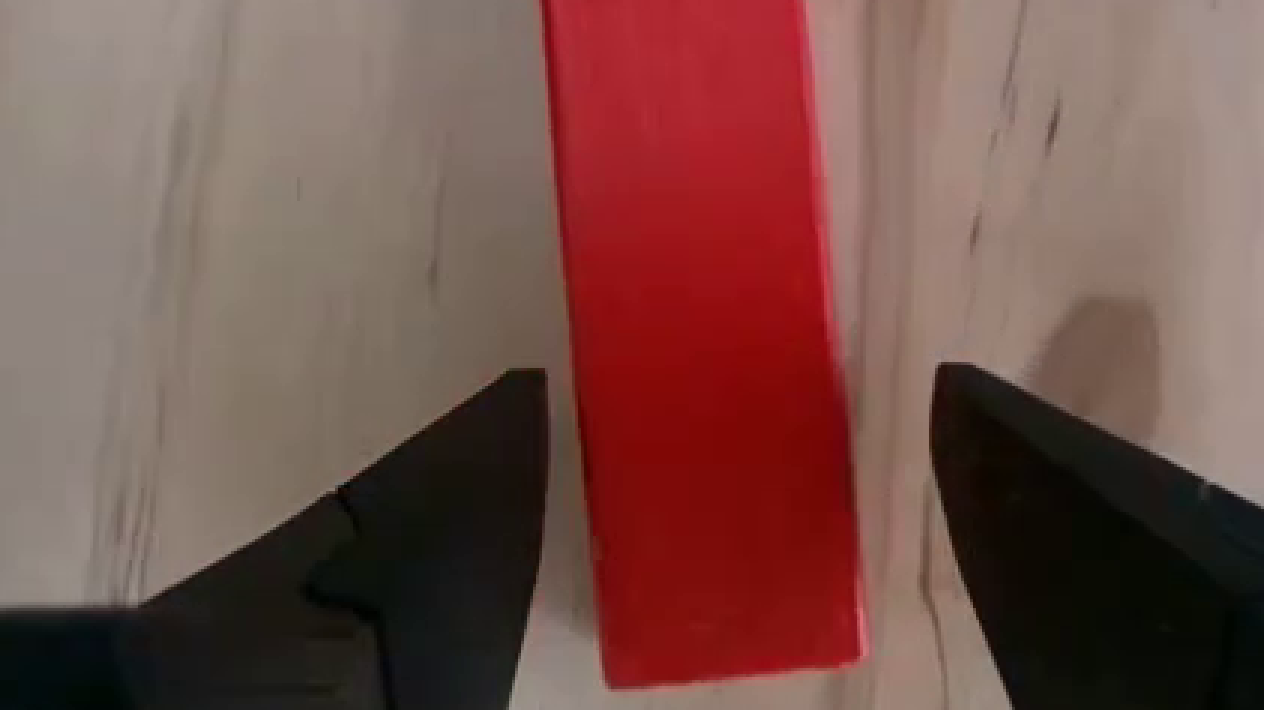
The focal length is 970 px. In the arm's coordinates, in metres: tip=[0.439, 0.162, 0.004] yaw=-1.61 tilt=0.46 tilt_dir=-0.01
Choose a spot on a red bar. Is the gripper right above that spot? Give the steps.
Red bar: pixel (711, 399)
Where the gripper would land: (752, 403)
Gap right in the image: about -0.005 m
Gap up in the image: about 0.001 m
Image right, in the arm's axes = (cos(yaw), sin(yaw)) = (cos(-1.61), sin(-1.61)) = (-0.039, -0.999)
Image up, in the arm's axes = (-sin(yaw), cos(yaw)) = (0.999, -0.039)
Move = gap right * image right + gap up * image up = -0.005 * (-0.039, -0.999) + 0.001 * (0.999, -0.039) = (0.001, 0.005) m
Goal = tip + move = (0.439, 0.162) + (0.001, 0.005) = (0.440, 0.167) m
Distance to move = sqrt(0.001^2 + 0.005^2) = 0.005 m
Lined up (within 0.02 m)? 0.005 < 0.02, so yes
